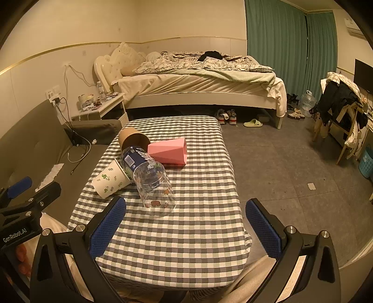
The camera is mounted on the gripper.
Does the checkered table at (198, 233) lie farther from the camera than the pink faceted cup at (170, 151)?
No.
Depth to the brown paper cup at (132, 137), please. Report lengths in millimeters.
359 mm.
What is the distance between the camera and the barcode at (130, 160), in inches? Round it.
12 in.
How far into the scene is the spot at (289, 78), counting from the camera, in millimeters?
2195 mm.
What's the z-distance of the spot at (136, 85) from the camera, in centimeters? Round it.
135 cm.
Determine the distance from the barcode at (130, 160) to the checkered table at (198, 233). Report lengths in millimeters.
212 mm.
